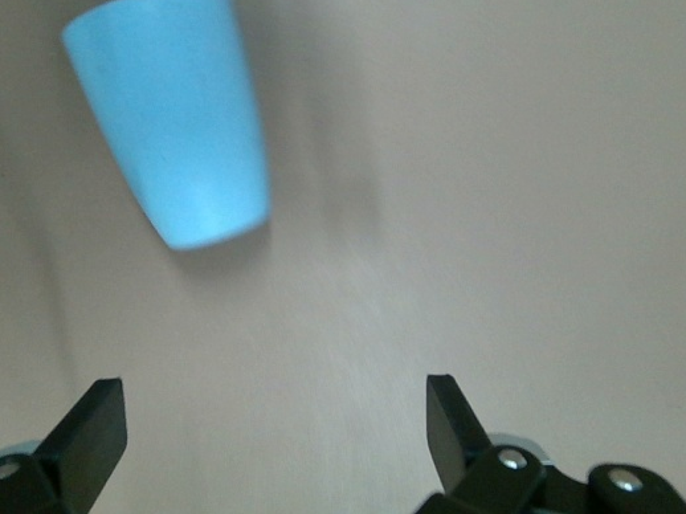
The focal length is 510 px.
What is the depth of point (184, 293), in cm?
27.5
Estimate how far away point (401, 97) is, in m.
0.27
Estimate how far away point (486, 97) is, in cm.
27.1
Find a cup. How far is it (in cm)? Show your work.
Position in the image: (158, 56)
Opposite edges: (107, 140), (253, 92)
Apparent span = sqrt((253 - 107)^2 + (140 - 92)^2) = 154 px
Physical span ≈ 6.4 cm
Distance from the camera = focal length * physical span / apparent span = 510 * 6.4 / 154 = 21.2 cm
